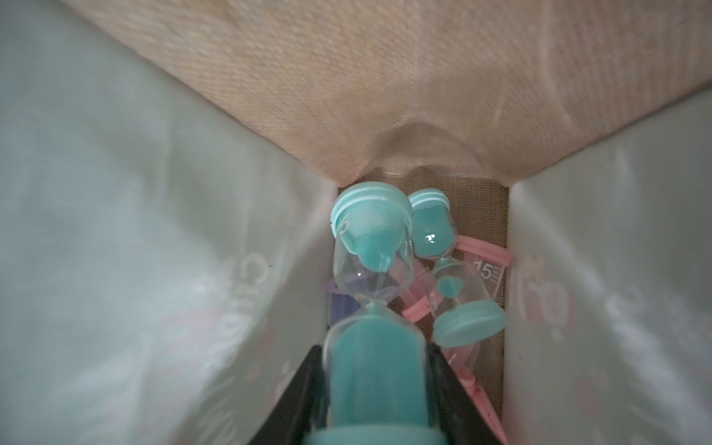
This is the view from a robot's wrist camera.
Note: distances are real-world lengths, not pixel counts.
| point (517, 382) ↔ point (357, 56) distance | 8.6 in. |
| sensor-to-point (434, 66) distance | 3.0 in. |
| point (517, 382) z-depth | 7.0 in. |
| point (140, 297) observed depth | 3.2 in. |
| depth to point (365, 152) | 6.2 in. |
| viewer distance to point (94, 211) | 2.6 in. |
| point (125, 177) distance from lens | 2.7 in. |
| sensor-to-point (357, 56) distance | 2.8 in. |
